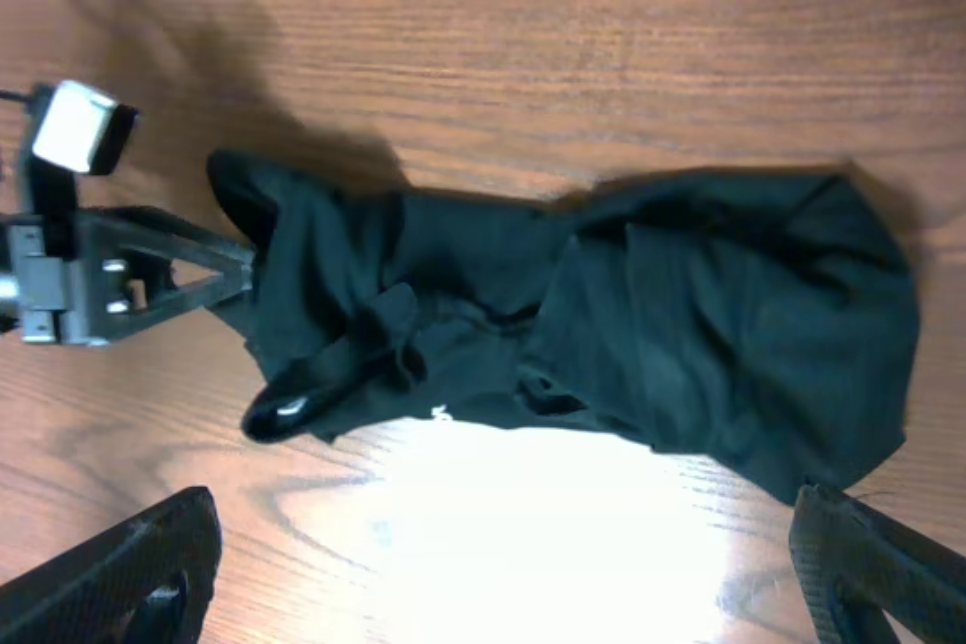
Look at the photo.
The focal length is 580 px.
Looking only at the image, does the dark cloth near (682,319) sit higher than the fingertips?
Yes.
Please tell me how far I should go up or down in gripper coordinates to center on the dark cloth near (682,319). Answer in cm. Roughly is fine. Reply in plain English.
The TCP, moving up or down in the tool frame to center on the dark cloth near (682,319), needs to go 5 cm down.
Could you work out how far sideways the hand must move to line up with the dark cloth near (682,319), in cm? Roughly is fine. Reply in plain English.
The arm's lateral step to align the jaws with the dark cloth near (682,319) is 9 cm to the right.
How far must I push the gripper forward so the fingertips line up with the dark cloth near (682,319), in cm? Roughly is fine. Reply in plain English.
Along the tool axis, the dark cloth near (682,319) sits beyond the tool tip by 20 cm.
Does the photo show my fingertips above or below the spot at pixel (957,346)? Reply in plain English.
In the photo, the fingertips are below the spot at pixel (957,346).
